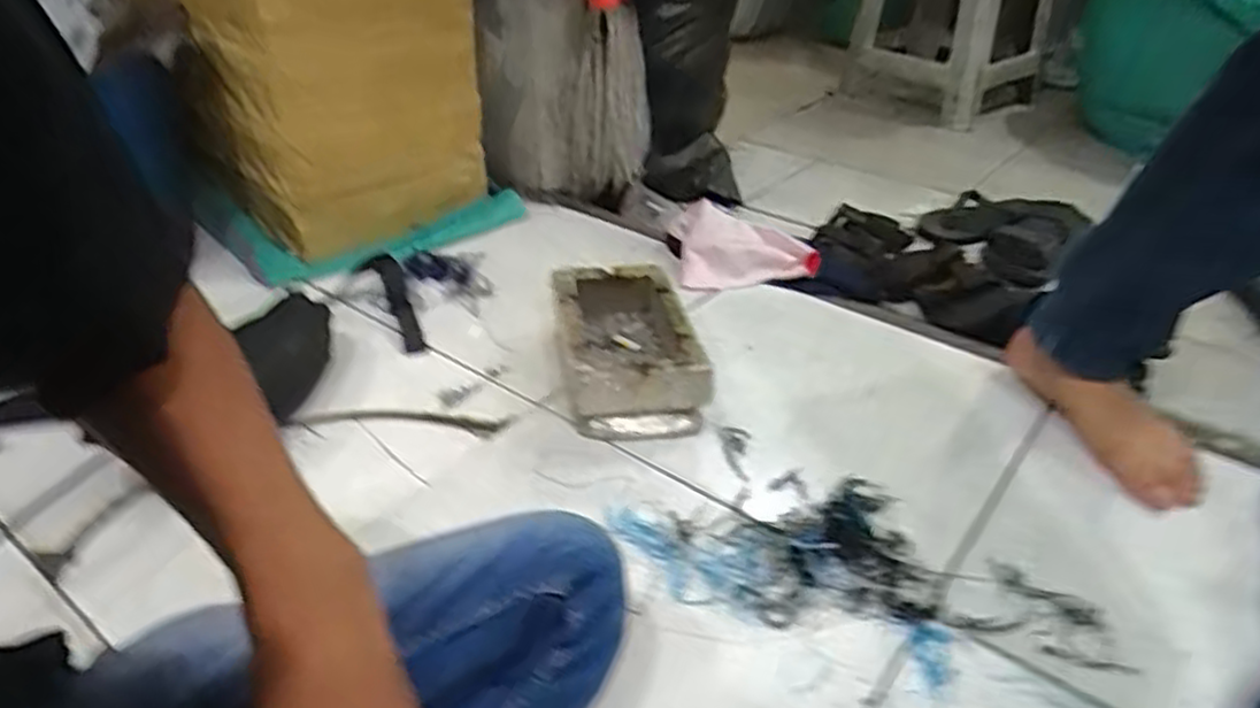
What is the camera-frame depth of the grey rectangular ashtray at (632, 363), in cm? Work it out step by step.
Edge pixels: (632, 265), (632, 440)
True size across the line of sight: about 17.8 cm
Size in the image = 440 - 265 = 175 px
Focal length: about 830 px
Depth = focal length * true size / size in the image = 830 * 17.8 / 175 = 84.4 cm
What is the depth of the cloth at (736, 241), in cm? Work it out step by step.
Edge pixels: (680, 274), (818, 252)
True size across the line of sight: about 18.5 cm
Size in the image = sqrt((818 - 680)^2 + (274 - 252)^2) = 140 px
Depth = focal length * true size / size in the image = 830 * 18.5 / 140 = 109.7 cm
